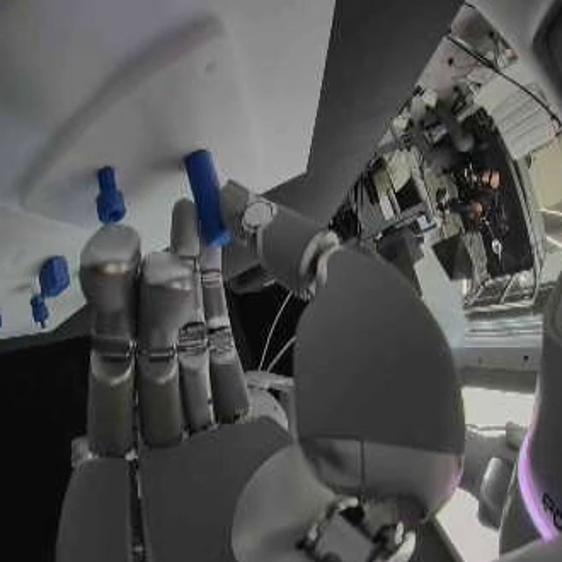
the surface at (74, 312) depth from viewpoint: 231 mm
Euclidean the surface at (387, 82)–the surface at (188, 36): 155 mm
how much farther the surface at (334, 57) is than the surface at (188, 36): 49 mm
